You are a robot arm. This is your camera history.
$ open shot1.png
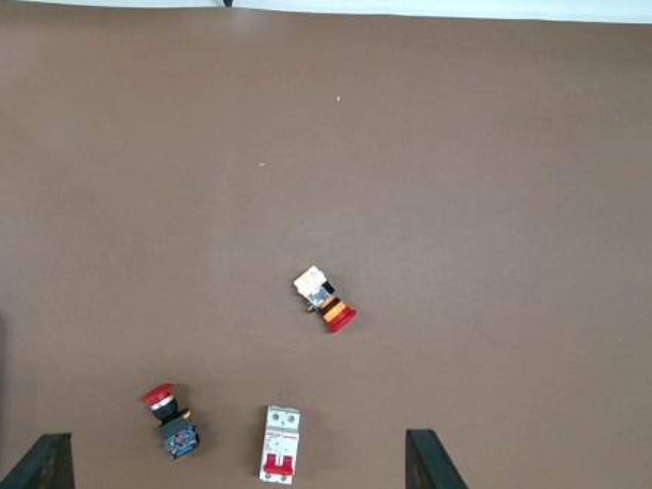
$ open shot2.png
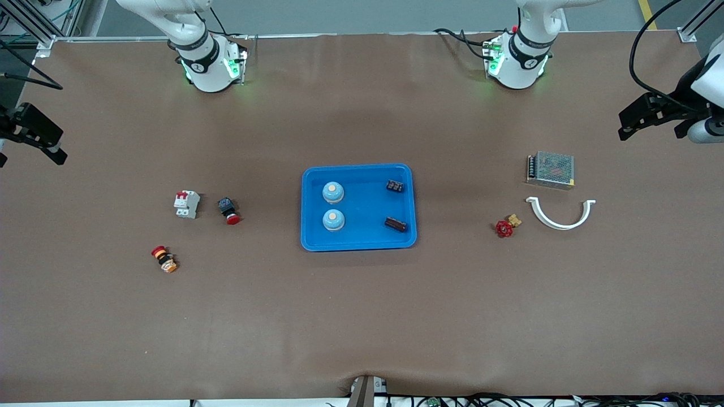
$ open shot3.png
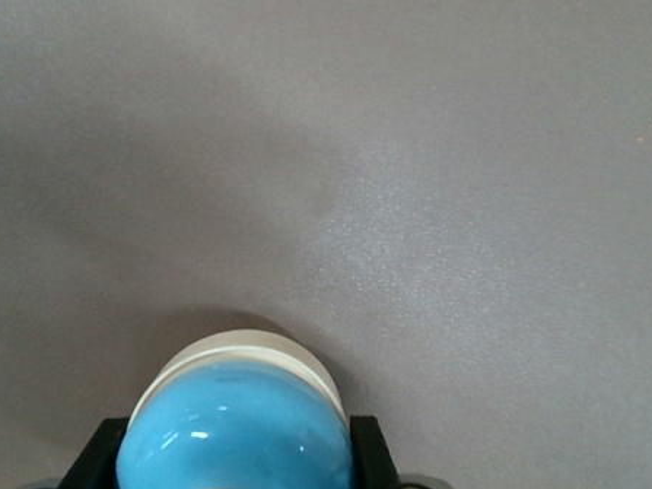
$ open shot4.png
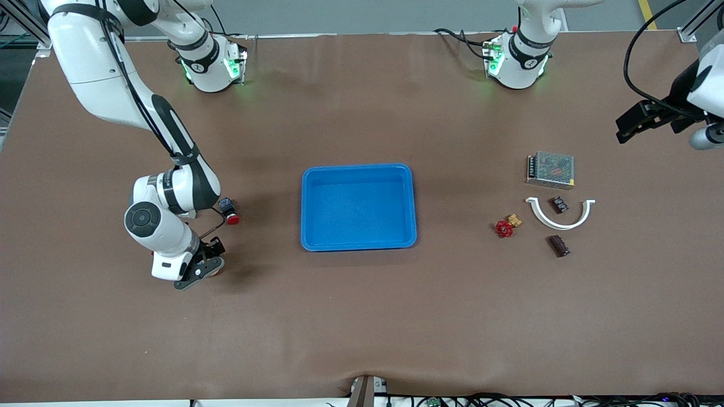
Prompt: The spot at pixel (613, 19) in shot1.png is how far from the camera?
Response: Approximately 74.9 cm

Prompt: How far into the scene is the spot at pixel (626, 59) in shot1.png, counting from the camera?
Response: Approximately 74.4 cm

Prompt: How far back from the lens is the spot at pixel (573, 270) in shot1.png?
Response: Approximately 71.1 cm

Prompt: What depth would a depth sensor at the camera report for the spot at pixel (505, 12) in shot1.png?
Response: Approximately 73.8 cm

